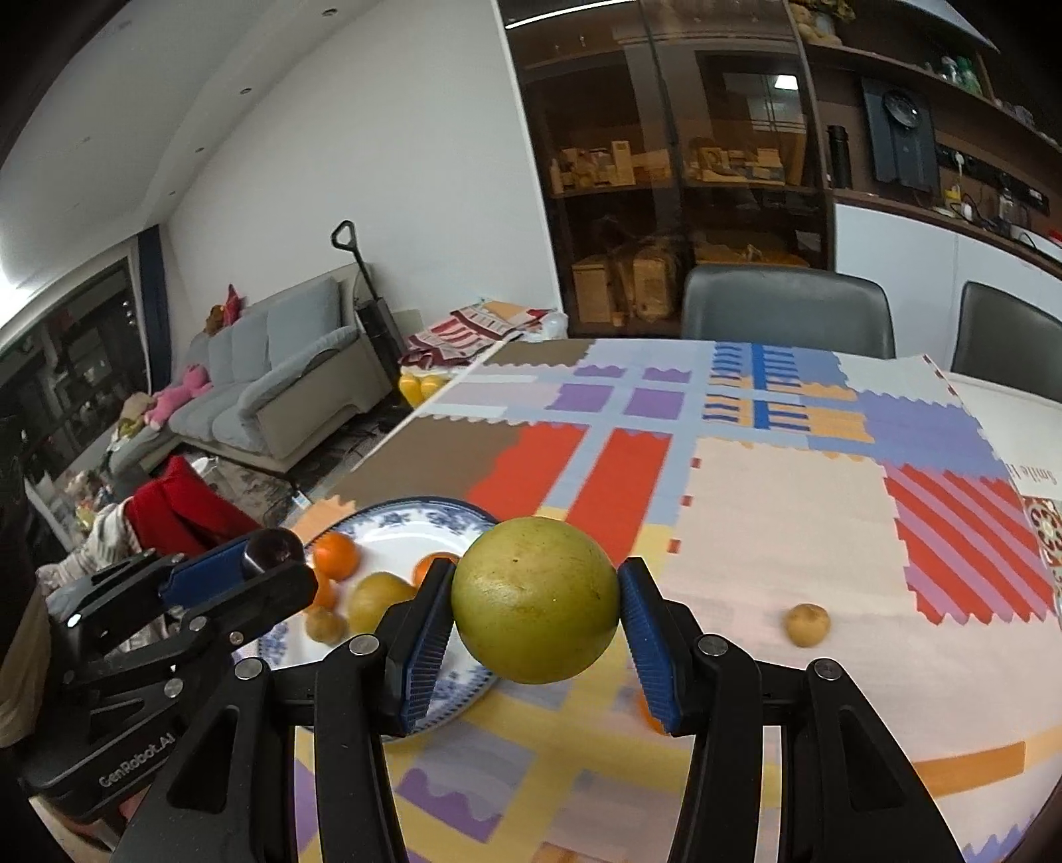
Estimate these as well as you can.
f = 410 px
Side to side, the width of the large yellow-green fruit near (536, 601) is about 0.045 m.
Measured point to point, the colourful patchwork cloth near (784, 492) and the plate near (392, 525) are 0.330 m apart.
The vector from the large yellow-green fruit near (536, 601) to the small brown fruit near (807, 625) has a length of 0.181 m.
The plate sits 0.335 m from the camera.
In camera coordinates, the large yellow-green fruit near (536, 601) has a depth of 0.094 m.
